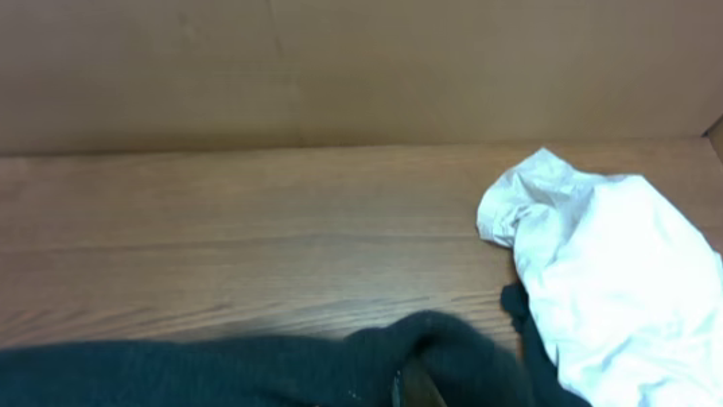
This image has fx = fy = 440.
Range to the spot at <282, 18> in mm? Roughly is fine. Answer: 501
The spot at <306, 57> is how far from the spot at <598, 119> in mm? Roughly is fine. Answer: 449
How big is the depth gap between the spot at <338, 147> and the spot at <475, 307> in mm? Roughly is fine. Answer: 144
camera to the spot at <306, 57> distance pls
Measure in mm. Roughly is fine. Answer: 550
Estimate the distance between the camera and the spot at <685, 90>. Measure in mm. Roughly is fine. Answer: 600
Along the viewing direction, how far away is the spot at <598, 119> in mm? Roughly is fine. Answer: 654
